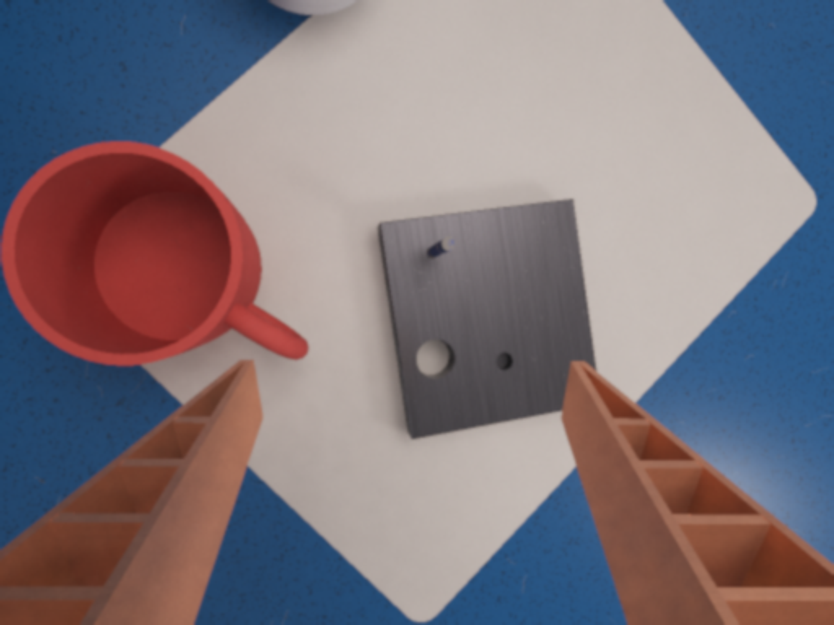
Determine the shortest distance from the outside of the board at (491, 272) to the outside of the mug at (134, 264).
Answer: ~4.5 centimetres
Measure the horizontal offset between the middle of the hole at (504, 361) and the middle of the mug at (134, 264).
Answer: ~16.7 centimetres
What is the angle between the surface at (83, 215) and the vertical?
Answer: ~2 deg
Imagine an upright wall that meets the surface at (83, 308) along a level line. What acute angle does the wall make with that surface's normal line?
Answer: ~88 deg
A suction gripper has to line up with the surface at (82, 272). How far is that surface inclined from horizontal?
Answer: ~88 deg
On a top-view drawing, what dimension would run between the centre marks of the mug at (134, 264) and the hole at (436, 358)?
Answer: ~13.3 centimetres
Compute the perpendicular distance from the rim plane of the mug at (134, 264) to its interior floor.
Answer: ~5.8 centimetres
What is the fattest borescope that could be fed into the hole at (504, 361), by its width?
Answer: ~0.9 centimetres
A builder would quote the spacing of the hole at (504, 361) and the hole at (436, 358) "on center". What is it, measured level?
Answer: ~3.6 centimetres
